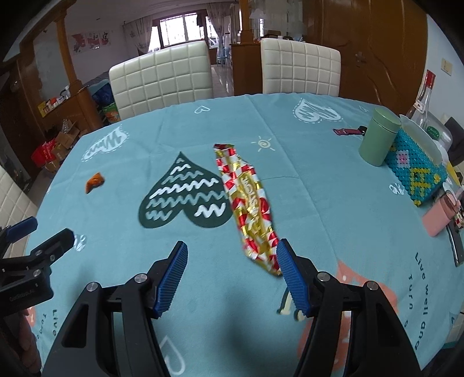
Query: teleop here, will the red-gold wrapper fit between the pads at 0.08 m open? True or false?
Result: true
